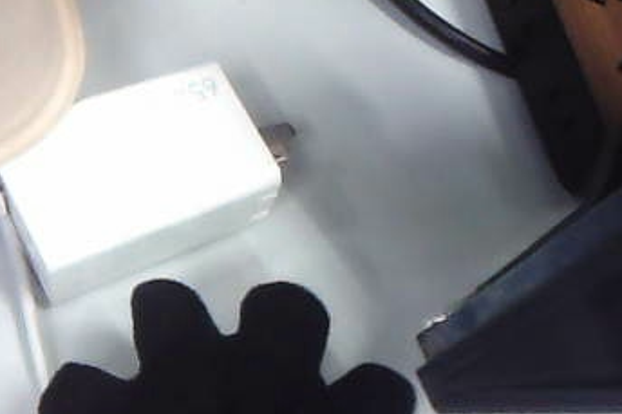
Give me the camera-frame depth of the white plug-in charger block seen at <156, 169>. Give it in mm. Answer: 219mm, roughly.
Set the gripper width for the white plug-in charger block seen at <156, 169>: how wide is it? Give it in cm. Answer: Best guess: 5cm.
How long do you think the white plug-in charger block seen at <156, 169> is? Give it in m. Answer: I'd guess 0.07m.
